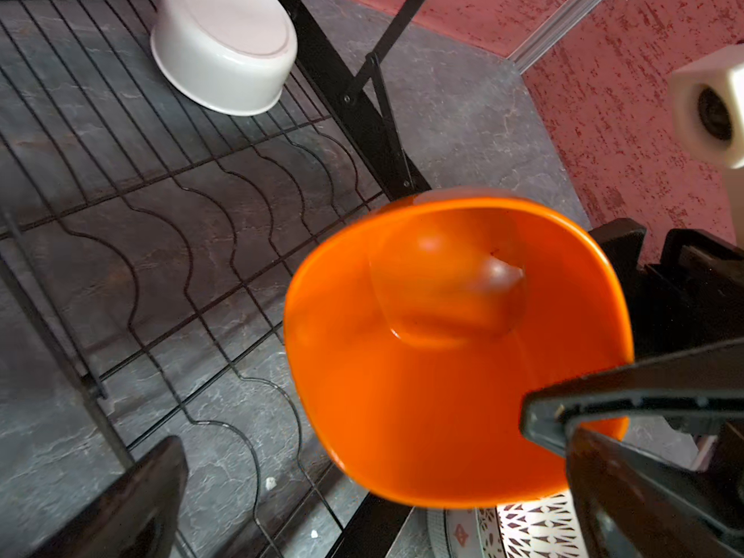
### Would turning the camera to the left make the dish rack at pixel <144, 210> drift toward the edge of the frame?
A. no
B. yes
A. no

### Is the dish rack at pixel <144, 210> less or more of a hazard to an arm working on the right side of the view than to one on the left?
A. more
B. less
B. less

